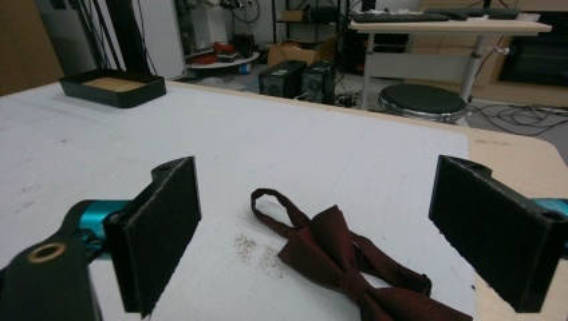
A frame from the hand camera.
Q: What's the distance to the spot at (366, 252) from the camera position?
A: approximately 21.1 cm
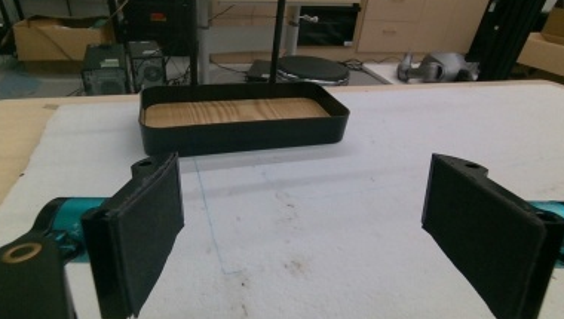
Q: What's the distance to the spot at (232, 30) from the camera position?
A: approximately 209.2 cm
